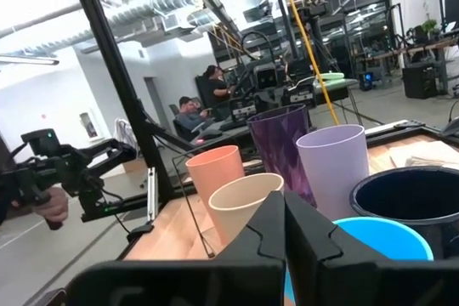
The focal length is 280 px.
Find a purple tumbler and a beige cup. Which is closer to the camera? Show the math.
Purple tumbler: pixel (333, 151), depth: about 28.5 cm
Beige cup: pixel (244, 195), depth: about 33.0 cm
Comparison: 28.5 < 33.0
Closer: purple tumbler
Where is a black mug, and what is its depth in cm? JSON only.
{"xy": [433, 198], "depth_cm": 26.2}
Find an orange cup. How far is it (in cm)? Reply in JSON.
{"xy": [214, 167], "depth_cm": 36.6}
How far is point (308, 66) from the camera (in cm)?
131.8
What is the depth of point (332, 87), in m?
1.142
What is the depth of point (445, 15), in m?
4.203
